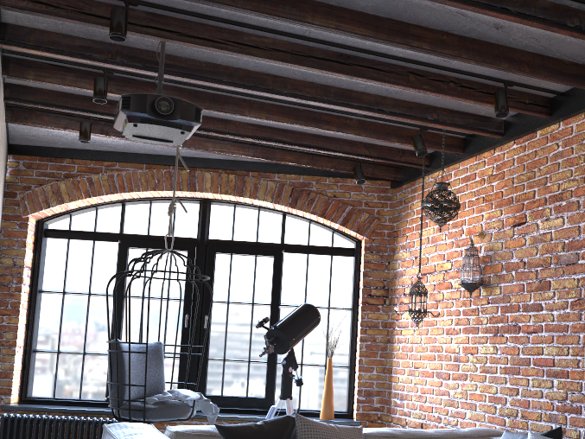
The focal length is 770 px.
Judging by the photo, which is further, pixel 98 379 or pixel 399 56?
pixel 98 379

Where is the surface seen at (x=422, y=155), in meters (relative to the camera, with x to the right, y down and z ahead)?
(0.93, -0.46, 5.46)

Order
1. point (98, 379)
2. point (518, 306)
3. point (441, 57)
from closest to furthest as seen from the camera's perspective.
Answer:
point (441, 57) → point (518, 306) → point (98, 379)

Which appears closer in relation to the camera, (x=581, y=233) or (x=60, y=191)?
(x=581, y=233)

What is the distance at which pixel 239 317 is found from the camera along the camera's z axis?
44192 mm

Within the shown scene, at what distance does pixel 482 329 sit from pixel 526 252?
687 mm

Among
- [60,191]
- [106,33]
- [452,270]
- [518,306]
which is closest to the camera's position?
[106,33]

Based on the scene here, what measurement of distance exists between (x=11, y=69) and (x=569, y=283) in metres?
3.52

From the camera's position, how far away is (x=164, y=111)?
3.93 meters

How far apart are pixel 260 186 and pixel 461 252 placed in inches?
79.4

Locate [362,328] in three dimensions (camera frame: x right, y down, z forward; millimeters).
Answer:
(611, 955, 6627)

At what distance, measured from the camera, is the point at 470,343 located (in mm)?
5341

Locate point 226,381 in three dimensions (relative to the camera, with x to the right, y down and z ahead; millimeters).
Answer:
(-3741, 9245, 43528)

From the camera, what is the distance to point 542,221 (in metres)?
4.73

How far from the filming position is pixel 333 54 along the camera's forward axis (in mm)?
4262

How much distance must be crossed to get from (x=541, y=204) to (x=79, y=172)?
13.1 feet

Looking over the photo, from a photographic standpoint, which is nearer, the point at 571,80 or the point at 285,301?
the point at 571,80

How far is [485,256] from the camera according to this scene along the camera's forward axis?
5301mm

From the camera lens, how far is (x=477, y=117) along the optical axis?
16.8 ft

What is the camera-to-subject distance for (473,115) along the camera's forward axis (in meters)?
5.12

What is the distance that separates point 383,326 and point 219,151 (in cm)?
206

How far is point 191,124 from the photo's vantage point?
401cm

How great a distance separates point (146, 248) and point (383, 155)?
235 centimetres
